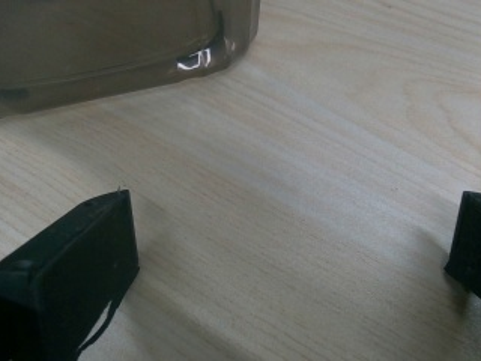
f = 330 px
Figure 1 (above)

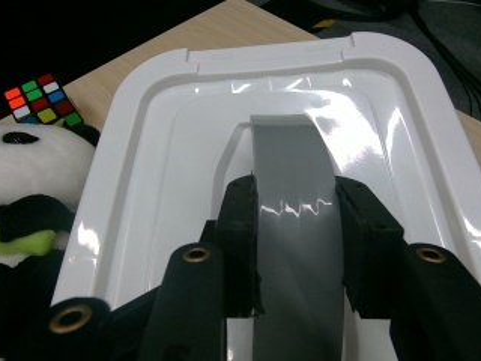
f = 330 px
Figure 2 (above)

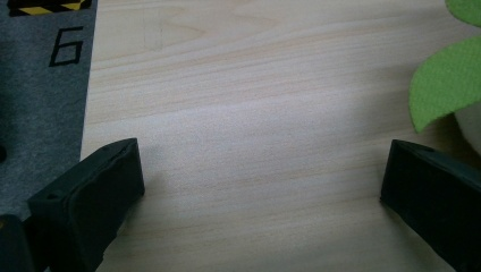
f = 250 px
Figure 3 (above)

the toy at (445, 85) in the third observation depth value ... 7.1 cm
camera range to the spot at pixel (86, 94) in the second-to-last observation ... 45.6 cm
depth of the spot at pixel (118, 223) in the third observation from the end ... 7.5 cm
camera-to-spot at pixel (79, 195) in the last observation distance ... 5.7 cm
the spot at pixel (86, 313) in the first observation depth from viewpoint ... 6.5 cm
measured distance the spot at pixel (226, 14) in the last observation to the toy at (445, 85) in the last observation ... 11.2 cm
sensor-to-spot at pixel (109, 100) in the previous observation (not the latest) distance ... 44.6 cm
